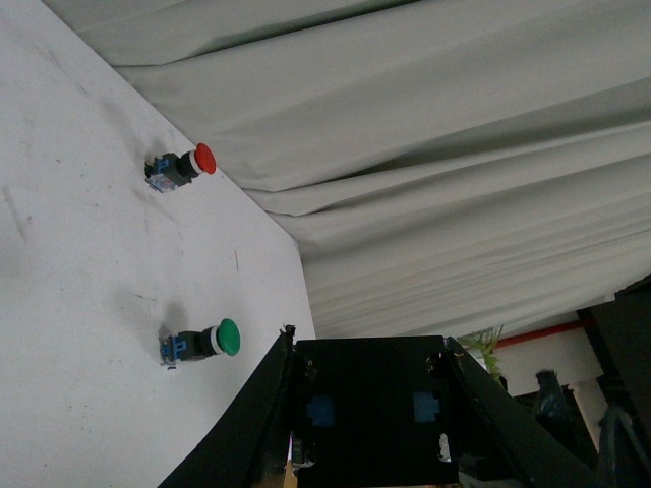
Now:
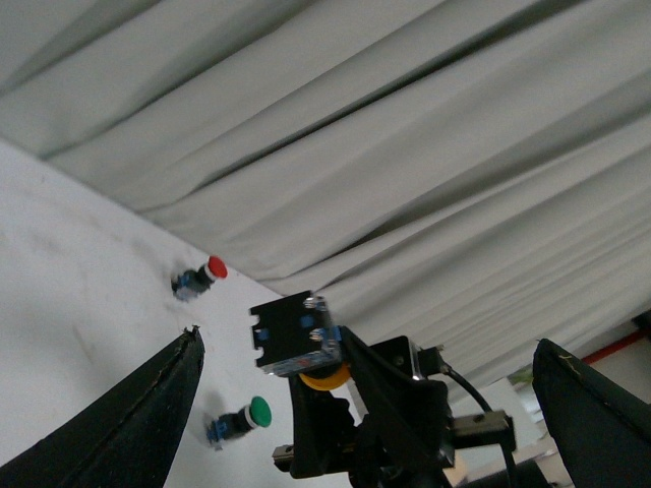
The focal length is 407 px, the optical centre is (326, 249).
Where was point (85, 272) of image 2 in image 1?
[32, 121]
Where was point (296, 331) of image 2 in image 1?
moved
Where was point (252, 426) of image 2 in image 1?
[217, 351]
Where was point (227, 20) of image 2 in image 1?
out of view
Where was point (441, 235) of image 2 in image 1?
[454, 184]
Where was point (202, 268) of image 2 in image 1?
[187, 156]
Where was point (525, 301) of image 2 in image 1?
[505, 272]
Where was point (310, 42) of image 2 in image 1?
out of view
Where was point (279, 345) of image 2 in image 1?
moved
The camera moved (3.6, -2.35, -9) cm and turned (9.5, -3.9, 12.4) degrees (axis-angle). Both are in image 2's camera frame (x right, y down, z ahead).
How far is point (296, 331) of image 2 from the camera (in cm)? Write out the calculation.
Match in image 1: it moved, so can't triangulate
Depth by eye ≈ 20.4 cm
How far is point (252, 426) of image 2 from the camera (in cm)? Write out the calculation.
Match in image 1: (217, 351)
Lens distortion: small
With the camera's turn undone = (217, 351) rotated by (-9.5, 3.9, -12.4) degrees = (273, 444)
Parallax in x = 273 − 252 = 21 px
Pixels from centre = 273 − 326 = -53 px
Depth = (focal length × move right − pixels from centre × move ahead) ÷ parallax = (407 × 3.6 − (-53) × (-9)) ÷ 21 = (1465.2 − 477) ÷ 21 = 988.2 ÷ 21 = 47.1 cm
